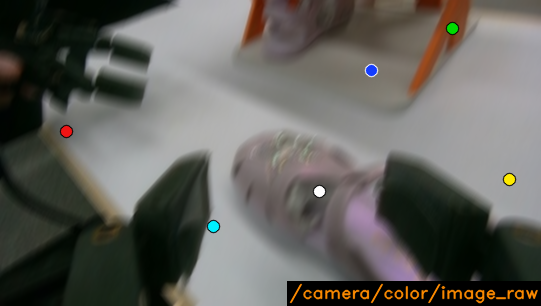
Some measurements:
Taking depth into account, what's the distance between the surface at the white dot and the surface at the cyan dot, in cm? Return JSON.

{"estimate_cm": 9.0}

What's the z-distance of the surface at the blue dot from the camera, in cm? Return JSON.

{"estimate_cm": 31.3}

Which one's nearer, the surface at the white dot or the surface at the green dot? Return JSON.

{"estimate": "surface at the white dot"}

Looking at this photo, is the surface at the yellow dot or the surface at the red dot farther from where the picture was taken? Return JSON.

{"estimate": "surface at the red dot"}

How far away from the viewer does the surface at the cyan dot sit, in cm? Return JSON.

{"estimate_cm": 20.4}

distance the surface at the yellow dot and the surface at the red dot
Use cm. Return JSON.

{"estimate_cm": 42.1}

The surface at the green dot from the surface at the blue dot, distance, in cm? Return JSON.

{"estimate_cm": 8.8}

